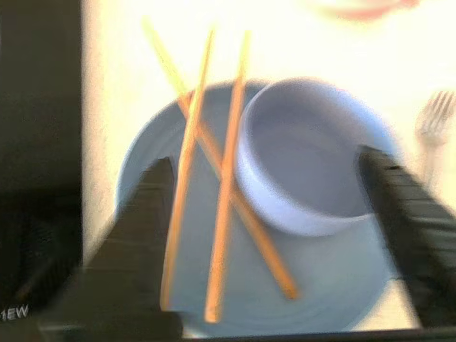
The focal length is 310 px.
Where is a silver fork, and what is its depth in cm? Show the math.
Location: (433, 117)
Opposite edges: (416, 133), (445, 141)
Span in pixels = sqrt((445 - 416)^2 + (141 - 133)^2) = 30 px
Real span ≈ 2.8 cm
Depth = focal length * real span / span in pixels = 310 * 2.8 / 30 = 28.9 cm
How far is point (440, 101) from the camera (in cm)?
29.3
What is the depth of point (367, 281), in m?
0.200
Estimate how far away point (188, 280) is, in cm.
19.0
